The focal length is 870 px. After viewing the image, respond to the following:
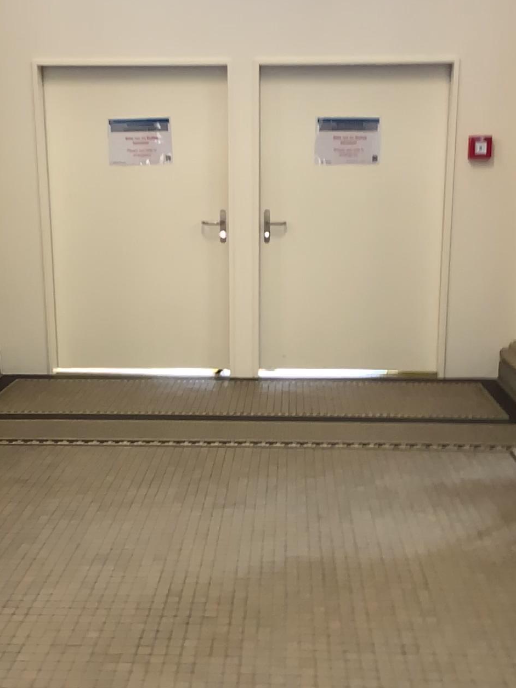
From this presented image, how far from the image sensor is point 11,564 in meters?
3.10

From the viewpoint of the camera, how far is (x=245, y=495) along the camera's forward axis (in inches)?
148

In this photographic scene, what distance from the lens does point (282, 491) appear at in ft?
12.5

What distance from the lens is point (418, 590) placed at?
2.92 m

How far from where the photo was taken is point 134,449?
435 cm

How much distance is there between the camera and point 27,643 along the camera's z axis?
259 centimetres

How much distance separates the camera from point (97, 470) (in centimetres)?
406

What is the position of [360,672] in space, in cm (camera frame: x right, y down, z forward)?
(29, 92, 245)

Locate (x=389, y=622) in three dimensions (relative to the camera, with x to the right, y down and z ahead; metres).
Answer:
(0.41, 0.86, 2.71)

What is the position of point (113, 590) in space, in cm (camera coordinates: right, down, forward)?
(-48, 82, 292)

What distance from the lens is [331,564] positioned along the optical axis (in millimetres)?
3098

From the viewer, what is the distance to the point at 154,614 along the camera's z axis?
2.77m
